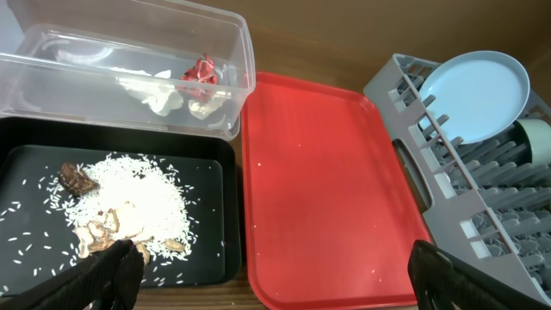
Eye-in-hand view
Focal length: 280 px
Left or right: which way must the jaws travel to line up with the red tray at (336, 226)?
right
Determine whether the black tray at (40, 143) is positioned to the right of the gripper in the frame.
no
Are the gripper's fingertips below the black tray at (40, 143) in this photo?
yes
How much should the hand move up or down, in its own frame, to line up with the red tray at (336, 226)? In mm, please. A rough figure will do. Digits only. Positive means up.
-201
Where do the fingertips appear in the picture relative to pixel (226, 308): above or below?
above
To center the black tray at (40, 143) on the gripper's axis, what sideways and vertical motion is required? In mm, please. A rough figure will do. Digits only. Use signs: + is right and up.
[-281, -60]
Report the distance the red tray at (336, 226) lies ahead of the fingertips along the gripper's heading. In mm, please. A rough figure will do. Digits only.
251
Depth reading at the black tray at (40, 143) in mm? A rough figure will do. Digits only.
330
